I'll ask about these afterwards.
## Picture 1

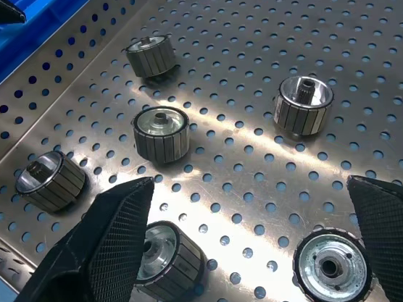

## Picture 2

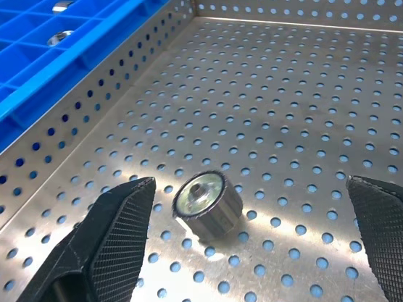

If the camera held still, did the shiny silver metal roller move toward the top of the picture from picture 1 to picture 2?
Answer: no
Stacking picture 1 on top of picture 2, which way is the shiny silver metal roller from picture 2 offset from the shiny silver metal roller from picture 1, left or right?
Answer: left
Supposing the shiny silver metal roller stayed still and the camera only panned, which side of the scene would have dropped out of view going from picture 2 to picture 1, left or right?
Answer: right
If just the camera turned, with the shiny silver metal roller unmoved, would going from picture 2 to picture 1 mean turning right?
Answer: no
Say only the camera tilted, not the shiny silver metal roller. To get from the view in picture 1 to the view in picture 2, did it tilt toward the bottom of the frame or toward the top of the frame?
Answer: toward the top of the frame
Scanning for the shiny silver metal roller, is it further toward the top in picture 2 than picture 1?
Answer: no
